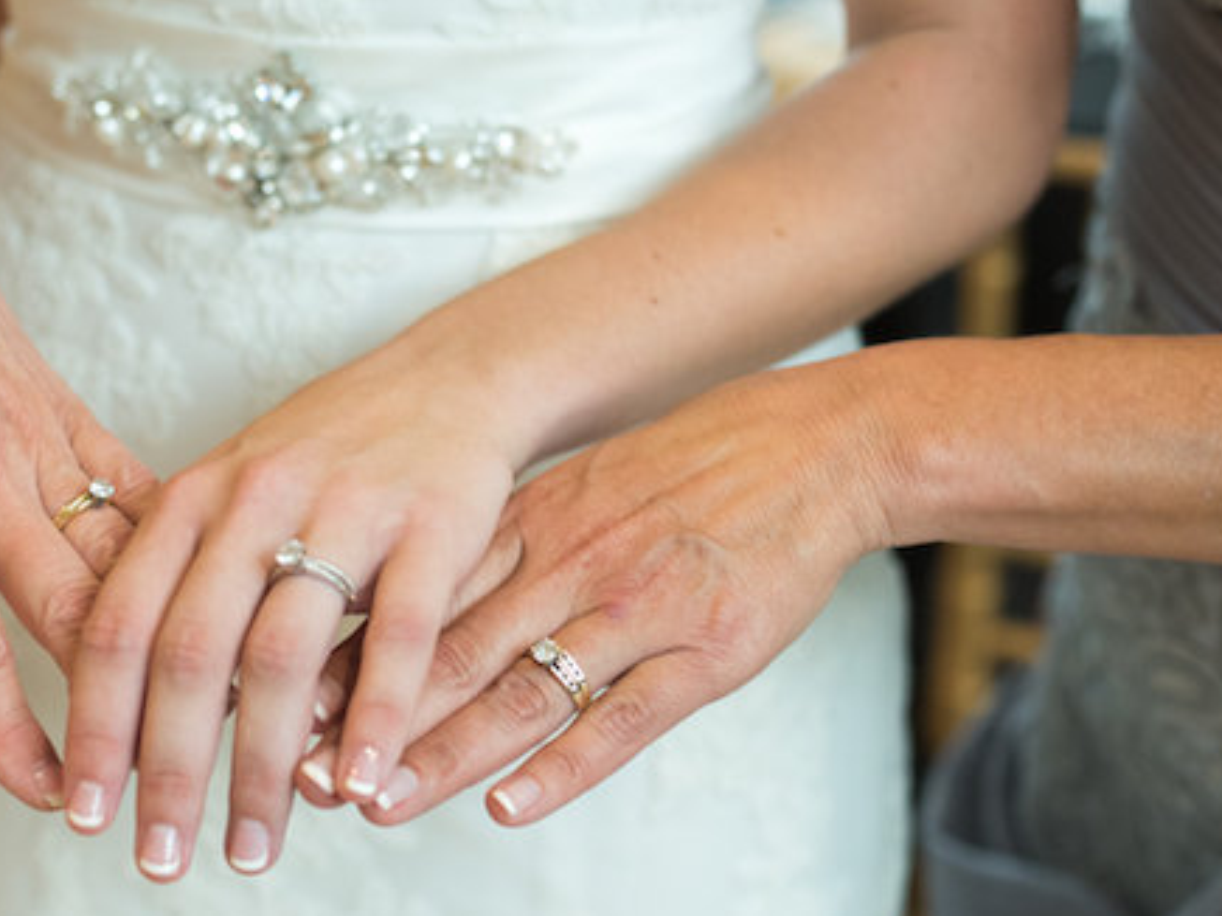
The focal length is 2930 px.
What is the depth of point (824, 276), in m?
0.78
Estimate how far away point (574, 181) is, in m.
0.80
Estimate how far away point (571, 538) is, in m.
0.69
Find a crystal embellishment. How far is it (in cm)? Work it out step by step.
Pixel: (296, 139)
Edges: (54, 94), (560, 172)
Size in pixels = √((560 − 54)² + (172 − 94)²) = 512 px
Actual size ≈ 13.9 cm
Distance = focal length × actual size ÷ size in pixels = 2930 × 13.9 ÷ 512 = 79.5 cm
